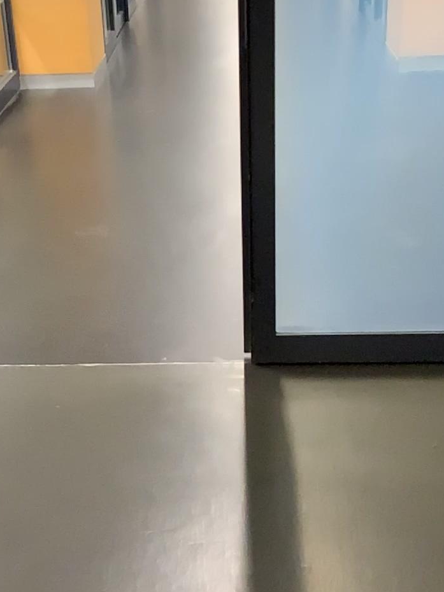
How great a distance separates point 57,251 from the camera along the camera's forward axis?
11.9ft

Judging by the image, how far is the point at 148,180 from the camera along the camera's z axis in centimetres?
434

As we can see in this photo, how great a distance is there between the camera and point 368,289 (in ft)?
9.05

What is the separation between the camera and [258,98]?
2514mm

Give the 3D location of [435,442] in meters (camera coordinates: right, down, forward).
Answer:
(0.52, 0.36, 2.49)

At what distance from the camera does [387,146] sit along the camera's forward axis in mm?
2574

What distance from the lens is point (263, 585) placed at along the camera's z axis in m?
2.03

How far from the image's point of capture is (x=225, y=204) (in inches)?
160

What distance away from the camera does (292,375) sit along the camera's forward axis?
2778 mm

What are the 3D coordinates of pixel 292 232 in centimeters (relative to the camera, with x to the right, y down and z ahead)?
(18, -17, 265)

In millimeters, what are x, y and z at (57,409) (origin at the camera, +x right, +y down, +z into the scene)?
(-432, 299, 2655)

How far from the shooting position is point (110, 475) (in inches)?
94.0
